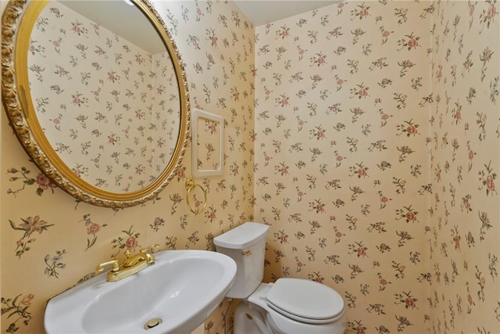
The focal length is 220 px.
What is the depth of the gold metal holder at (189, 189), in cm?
109.9
